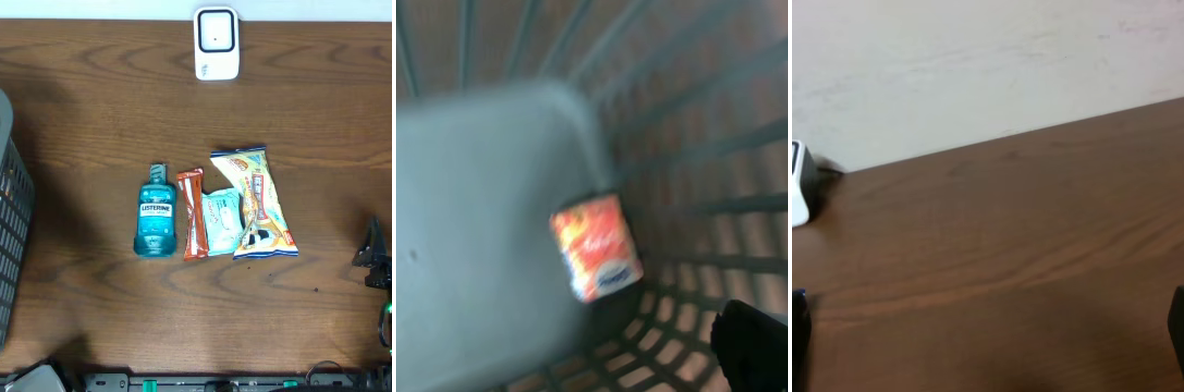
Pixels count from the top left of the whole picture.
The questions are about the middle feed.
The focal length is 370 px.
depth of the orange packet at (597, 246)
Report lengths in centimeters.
29.4 cm

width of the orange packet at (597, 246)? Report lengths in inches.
2.3 in

